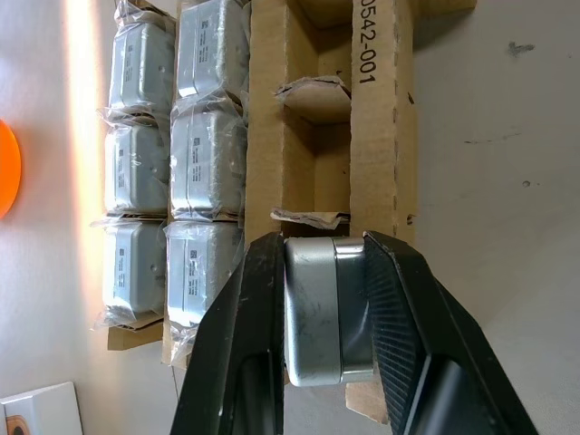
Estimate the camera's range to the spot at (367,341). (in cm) Roughly 9.7 cm from the viewpoint.
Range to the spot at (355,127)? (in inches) About 4.7 in.
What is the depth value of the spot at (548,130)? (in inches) Its depth is about 5.0 in.
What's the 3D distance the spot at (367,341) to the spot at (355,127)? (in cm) It comes to 6.8 cm.
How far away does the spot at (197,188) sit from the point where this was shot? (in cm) 14.0 cm.
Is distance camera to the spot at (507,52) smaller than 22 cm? Yes
